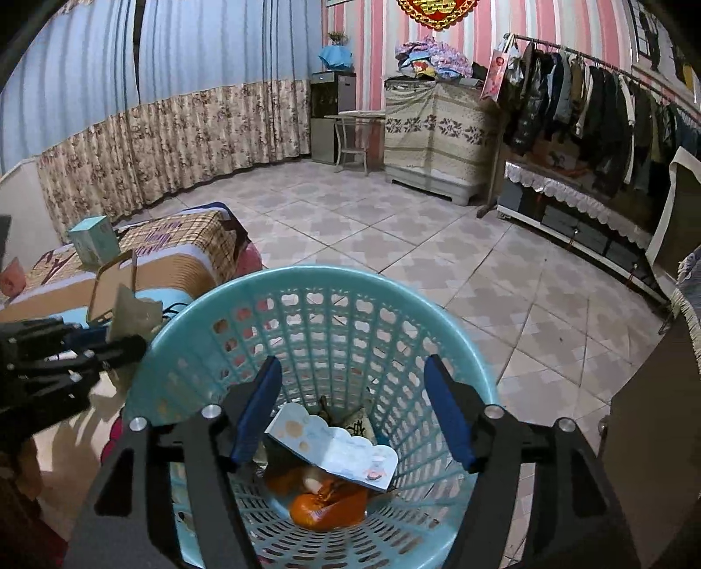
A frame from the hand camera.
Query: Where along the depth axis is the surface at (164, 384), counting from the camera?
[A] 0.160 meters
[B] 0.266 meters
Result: [A] 0.160 meters
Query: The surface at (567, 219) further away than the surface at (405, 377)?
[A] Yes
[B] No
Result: [A] Yes
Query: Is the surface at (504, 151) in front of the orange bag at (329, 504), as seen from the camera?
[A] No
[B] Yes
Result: [A] No
